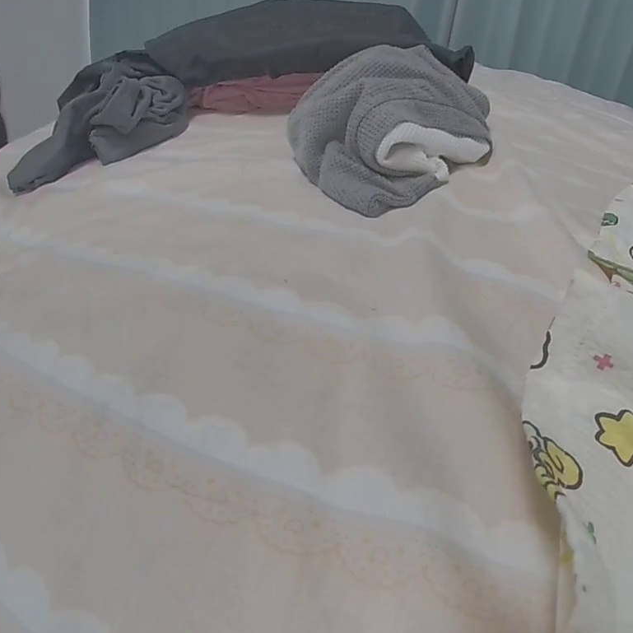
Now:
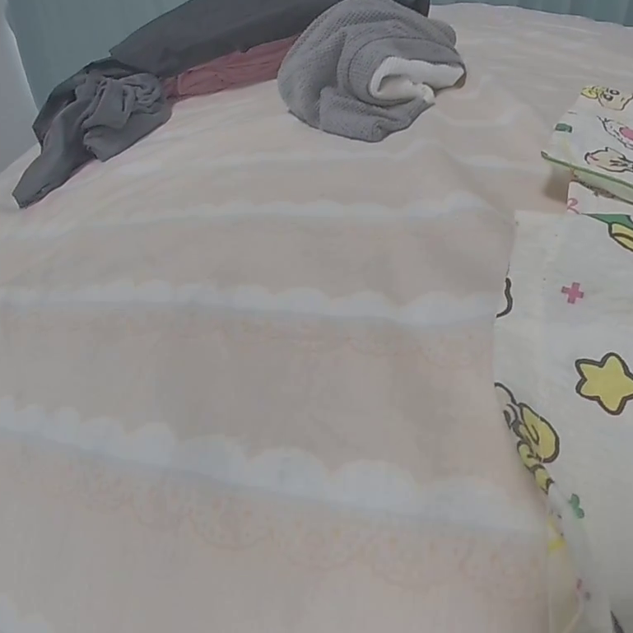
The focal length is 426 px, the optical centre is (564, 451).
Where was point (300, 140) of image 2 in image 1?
[292, 197]
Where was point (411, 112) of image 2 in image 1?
[419, 188]
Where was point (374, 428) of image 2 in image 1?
out of view
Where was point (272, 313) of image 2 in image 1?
[180, 447]
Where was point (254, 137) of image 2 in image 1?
[248, 182]
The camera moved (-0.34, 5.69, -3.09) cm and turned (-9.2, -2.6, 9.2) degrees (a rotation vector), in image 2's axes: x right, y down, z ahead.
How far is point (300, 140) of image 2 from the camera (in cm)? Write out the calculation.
Match in image 1: (292, 197)
Lens distortion: too large to triangulate
Depth: about 24.1 cm
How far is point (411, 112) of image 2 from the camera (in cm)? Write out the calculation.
Match in image 1: (419, 188)
Lens distortion: too large to triangulate
Depth: about 26.2 cm
